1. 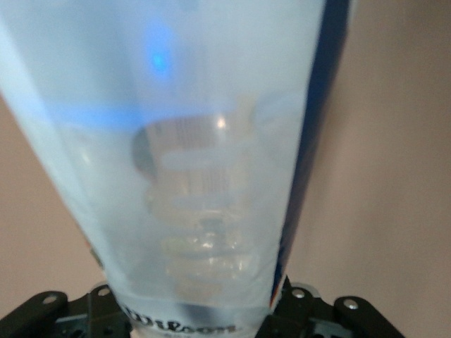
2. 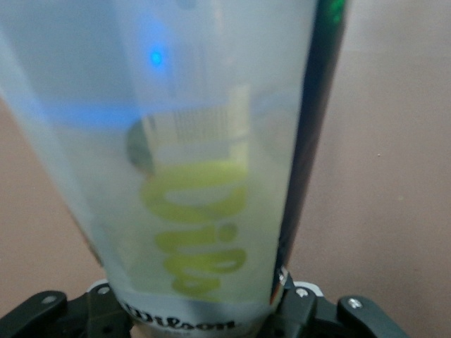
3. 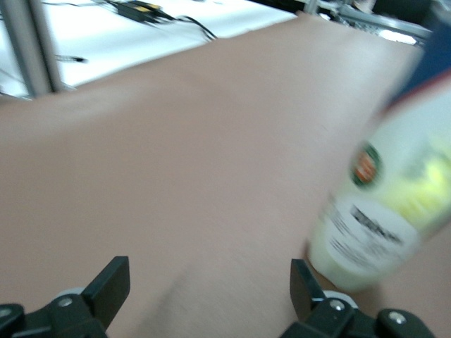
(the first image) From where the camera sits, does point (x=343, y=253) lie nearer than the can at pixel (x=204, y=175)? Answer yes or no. No
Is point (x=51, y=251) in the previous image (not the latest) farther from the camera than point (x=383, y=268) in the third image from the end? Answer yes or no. No
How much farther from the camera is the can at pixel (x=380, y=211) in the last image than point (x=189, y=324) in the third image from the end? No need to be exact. 8 centimeters
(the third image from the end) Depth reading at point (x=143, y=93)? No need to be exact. 19 centimeters
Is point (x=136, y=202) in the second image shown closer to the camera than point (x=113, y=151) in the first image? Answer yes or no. Yes
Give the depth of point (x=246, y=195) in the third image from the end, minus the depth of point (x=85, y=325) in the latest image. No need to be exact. 11 centimeters
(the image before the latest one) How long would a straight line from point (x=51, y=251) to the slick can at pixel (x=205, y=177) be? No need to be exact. 19 centimeters
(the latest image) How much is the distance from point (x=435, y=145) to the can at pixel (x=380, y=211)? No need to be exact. 5 centimeters
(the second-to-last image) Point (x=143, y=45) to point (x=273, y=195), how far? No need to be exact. 9 centimeters
